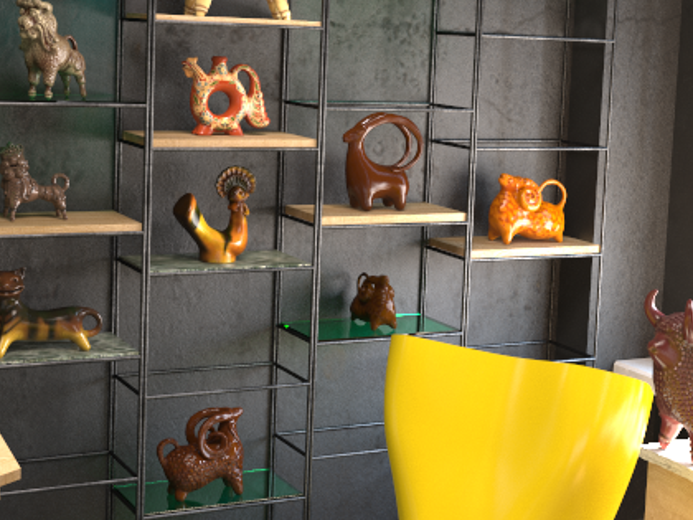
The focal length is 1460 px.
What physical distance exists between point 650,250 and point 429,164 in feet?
2.69

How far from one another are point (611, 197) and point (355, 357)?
97 cm

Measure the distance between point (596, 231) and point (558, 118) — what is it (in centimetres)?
40

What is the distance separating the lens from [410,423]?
3.46m

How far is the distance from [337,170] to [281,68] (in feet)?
1.19

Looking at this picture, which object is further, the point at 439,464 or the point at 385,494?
the point at 385,494

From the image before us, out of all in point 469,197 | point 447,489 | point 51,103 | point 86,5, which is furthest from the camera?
point 469,197

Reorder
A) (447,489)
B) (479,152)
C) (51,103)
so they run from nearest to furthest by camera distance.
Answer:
(447,489) < (51,103) < (479,152)

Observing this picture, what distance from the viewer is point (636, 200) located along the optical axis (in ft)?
15.5

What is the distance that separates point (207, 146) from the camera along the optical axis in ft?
13.0

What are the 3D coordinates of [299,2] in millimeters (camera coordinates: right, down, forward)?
(-138, -758, 4286)

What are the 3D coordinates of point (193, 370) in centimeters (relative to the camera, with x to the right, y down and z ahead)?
(-44, 32, 432)

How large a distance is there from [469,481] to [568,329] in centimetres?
152

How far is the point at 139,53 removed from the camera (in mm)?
4104

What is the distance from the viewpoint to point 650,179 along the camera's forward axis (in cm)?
473

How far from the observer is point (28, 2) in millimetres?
3715

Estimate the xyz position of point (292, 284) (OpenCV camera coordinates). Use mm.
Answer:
(-160, 73, 4431)

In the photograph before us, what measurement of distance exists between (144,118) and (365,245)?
81 cm

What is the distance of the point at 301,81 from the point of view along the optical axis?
433 cm

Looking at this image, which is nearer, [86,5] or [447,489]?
[447,489]

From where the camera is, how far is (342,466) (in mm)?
4607

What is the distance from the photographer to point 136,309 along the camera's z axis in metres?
4.23

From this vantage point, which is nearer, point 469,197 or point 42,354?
point 42,354
